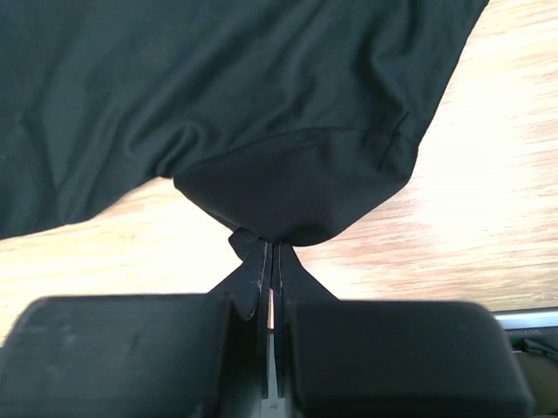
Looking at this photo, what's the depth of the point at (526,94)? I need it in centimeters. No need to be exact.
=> 20 centimeters
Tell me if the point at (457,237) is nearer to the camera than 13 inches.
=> yes
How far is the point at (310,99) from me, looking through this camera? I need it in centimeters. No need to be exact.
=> 23 centimeters
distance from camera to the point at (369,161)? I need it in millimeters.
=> 226 millimeters
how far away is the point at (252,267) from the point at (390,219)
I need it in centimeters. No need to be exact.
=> 15 centimeters
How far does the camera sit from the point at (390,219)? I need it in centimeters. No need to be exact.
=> 23 centimeters
